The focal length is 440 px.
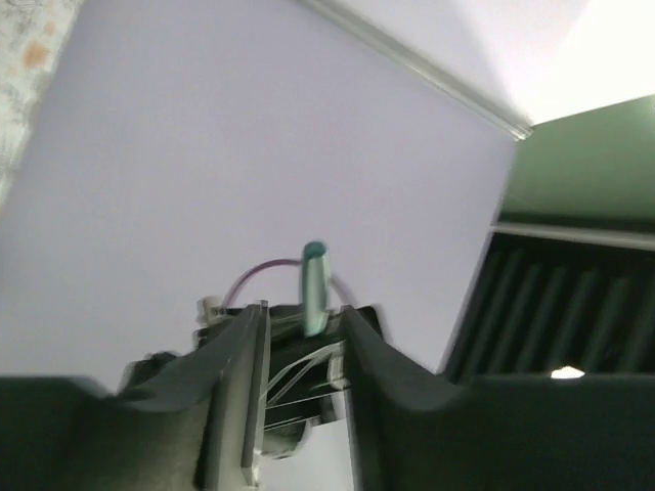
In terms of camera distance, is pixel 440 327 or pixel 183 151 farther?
pixel 440 327

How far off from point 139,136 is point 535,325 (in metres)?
2.638

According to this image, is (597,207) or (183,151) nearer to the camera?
(183,151)

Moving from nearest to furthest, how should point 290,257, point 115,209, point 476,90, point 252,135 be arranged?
1. point 115,209
2. point 252,135
3. point 290,257
4. point 476,90

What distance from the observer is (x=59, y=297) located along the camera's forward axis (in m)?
0.756

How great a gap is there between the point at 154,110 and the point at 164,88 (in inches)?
1.76

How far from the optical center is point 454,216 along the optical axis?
1.044 m

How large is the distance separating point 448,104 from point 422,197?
0.217 m

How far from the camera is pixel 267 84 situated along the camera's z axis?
33.41 inches

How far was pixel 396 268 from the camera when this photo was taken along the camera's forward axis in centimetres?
100.0

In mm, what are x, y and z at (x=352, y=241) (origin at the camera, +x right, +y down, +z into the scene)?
(53, -7, 953)

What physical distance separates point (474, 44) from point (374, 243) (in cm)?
43.7

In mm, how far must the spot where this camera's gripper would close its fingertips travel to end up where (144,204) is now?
727

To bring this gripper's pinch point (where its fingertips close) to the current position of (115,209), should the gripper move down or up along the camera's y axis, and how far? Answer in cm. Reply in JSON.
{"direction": "up", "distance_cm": 8.6}

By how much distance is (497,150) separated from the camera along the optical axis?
41.93 inches

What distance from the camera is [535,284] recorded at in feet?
9.395

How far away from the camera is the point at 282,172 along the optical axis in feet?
2.890

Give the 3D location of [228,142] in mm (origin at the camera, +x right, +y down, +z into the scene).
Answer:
(-189, -196, 835)

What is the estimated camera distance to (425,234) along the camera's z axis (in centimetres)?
102.0

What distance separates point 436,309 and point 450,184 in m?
0.294

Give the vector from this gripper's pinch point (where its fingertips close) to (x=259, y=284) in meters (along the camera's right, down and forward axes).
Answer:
(-0.129, 0.059, 0.735)

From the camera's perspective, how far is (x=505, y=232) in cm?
310.1

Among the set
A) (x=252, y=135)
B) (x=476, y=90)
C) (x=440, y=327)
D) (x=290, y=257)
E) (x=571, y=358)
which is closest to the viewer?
(x=252, y=135)

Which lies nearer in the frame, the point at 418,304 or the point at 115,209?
the point at 115,209

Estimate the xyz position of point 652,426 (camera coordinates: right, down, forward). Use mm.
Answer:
(24, 13, 33)

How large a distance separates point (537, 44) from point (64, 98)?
820 mm

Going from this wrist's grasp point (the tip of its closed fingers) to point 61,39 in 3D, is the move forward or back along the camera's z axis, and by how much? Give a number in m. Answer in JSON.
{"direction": "forward", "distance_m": 0.494}
